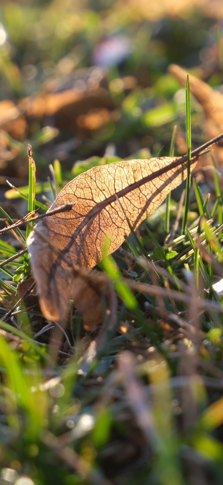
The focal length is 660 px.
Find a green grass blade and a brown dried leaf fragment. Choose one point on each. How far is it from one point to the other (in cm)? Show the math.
Green grass blade: at (189, 155), depth ≈ 18.6 cm
Brown dried leaf fragment: at (95, 224), depth ≈ 18.1 cm
Difference across the image ≈ 3.3 cm
Depth difference = 18.6 - 18.1 = 0.5 cm
Distance = sqrt(difference across the image^2 + depth difference^2) = sqrt(3.3^2 + 0.5^2) = 3.3 cm
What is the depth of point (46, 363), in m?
0.163
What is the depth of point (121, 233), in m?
0.185
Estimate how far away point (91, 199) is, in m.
0.182
